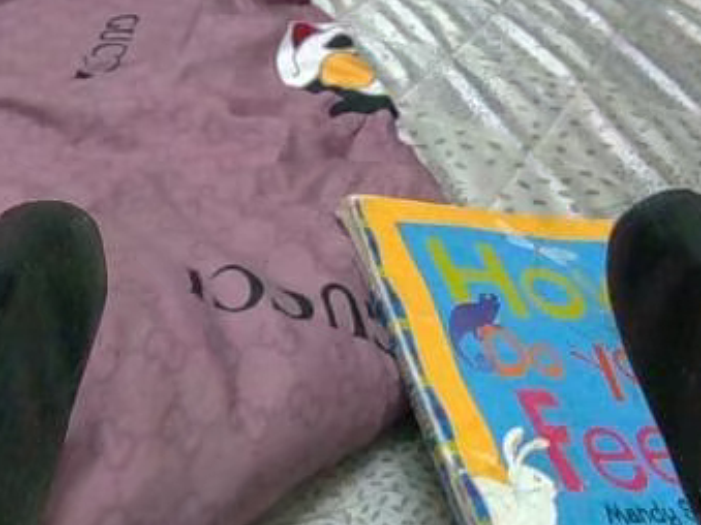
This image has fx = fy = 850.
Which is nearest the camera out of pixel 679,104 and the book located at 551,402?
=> book located at 551,402
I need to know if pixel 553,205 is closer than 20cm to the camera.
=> Nope
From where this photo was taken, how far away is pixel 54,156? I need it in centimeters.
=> 43.3
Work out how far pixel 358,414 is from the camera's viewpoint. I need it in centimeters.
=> 30.7
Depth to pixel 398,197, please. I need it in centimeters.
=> 42.9
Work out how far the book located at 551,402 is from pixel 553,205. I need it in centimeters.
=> 17.4
